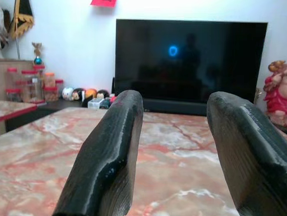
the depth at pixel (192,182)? From where the picture was taken, pixel (192,182) is about 37.3 centimeters away.
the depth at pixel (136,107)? From where the picture was taken, pixel (136,107) is about 7.9 centimeters away.
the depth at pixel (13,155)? From where the picture was taken, pixel (13,155) is about 45.4 centimeters away.
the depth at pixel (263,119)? From where the picture was taken, pixel (263,119) is about 6.6 centimeters away.
